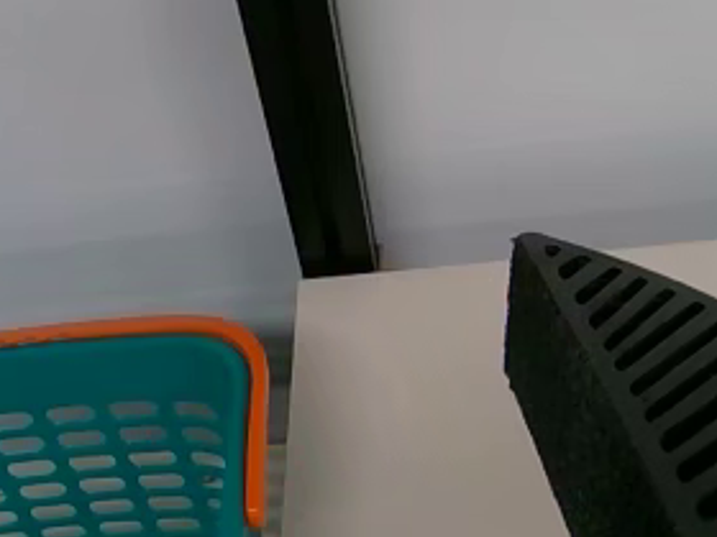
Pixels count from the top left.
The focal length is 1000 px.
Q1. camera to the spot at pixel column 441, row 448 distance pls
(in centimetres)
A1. About 45 centimetres from the camera.

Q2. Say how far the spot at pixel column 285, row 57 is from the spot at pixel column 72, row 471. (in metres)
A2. I'd say 0.24 metres.

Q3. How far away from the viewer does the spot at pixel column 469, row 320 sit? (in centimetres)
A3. It's about 50 centimetres away.

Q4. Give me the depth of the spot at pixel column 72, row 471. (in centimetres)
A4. Around 51 centimetres.

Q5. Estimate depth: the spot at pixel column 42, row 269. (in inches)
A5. I'd estimate 23 inches.

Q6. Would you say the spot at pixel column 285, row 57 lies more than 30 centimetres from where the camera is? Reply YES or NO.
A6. YES

